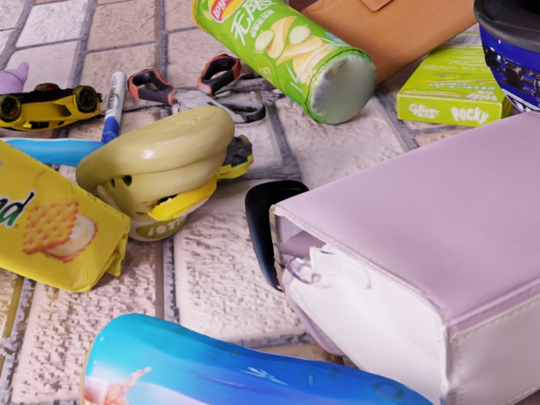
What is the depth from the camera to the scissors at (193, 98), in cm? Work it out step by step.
Opposite edges: (128, 91), (262, 102)
Actual size parallel to the image plane ≈ 13.2 cm
Apparent size = √((262 - 128)² + (102 - 91)²) = 134 px
Focal length ≈ 800 px
Distance from the camera = focal length · actual size / apparent size = 800 · 13.2 / 134 = 78.8 cm
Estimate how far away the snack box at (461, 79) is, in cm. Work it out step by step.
Opposite edges: (396, 103), (511, 103)
Actual size parallel to the image plane ≈ 10.2 cm
Apparent size = 511 - 396 = 115 px
Distance from the camera = focal length · actual size / apparent size = 800 · 10.2 / 115 = 71.0 cm
